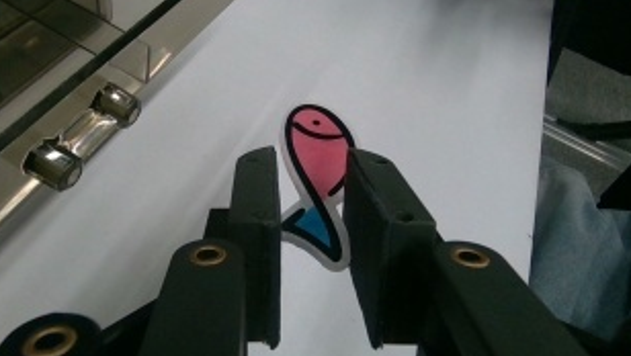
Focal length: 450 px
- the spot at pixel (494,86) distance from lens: 321 mm
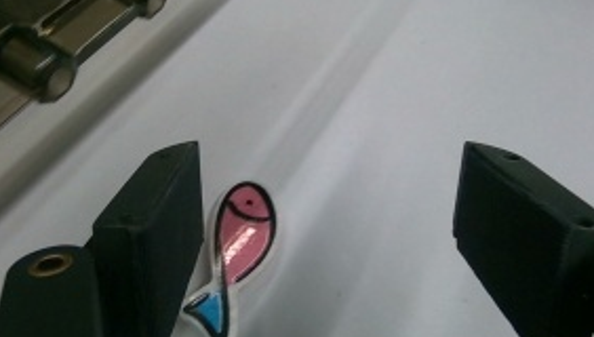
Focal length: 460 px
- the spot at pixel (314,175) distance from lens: 164 mm
